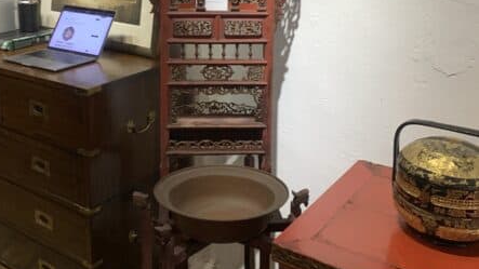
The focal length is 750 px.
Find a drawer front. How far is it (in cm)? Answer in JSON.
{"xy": [47, 112], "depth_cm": 272.3}
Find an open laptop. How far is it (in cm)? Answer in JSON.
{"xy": [70, 40], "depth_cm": 306.0}
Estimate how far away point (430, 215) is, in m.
1.97
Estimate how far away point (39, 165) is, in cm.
281.5
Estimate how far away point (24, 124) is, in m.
2.81
